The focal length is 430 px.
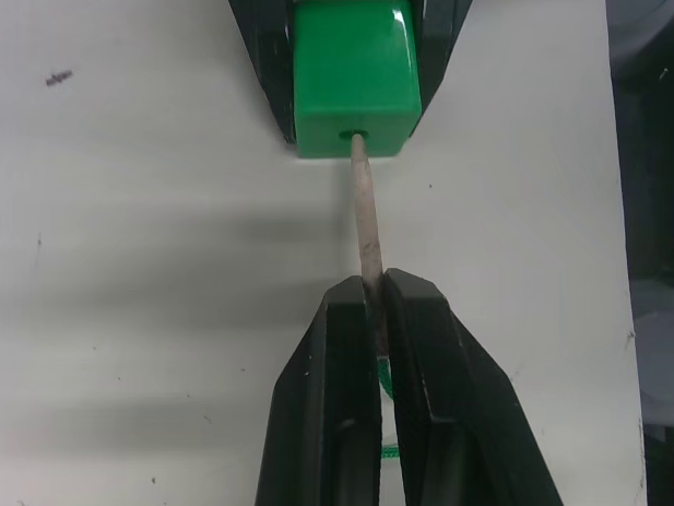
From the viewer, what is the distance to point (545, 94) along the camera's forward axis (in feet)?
0.429

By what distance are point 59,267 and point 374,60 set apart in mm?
98

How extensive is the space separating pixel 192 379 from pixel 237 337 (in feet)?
0.053

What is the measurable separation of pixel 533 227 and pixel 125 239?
117 mm

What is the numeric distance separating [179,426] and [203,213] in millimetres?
58

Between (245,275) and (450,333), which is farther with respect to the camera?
(245,275)

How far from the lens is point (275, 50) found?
94mm

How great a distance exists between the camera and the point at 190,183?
0.120 metres

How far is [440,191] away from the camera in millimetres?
124

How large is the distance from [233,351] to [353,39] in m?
0.083

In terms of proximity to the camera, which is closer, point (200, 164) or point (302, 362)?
point (302, 362)

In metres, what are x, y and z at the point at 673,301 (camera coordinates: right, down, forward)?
(0.204, 0.029, 0.258)

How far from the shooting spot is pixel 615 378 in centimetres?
12.4

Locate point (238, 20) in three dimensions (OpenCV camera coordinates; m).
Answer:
(-0.021, -0.051, 0.092)

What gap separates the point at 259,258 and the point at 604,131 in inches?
4.39

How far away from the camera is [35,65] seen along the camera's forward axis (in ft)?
0.399

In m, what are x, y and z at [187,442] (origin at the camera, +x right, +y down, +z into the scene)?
(-0.040, 0.050, 0.114)

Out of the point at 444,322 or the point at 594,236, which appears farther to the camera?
the point at 594,236

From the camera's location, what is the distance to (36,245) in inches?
4.58

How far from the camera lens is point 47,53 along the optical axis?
0.400ft

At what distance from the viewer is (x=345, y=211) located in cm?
12.2

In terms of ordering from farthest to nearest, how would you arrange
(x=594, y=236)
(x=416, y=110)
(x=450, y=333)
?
(x=594, y=236) → (x=416, y=110) → (x=450, y=333)

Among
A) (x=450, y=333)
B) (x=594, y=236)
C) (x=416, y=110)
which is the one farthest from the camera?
(x=594, y=236)
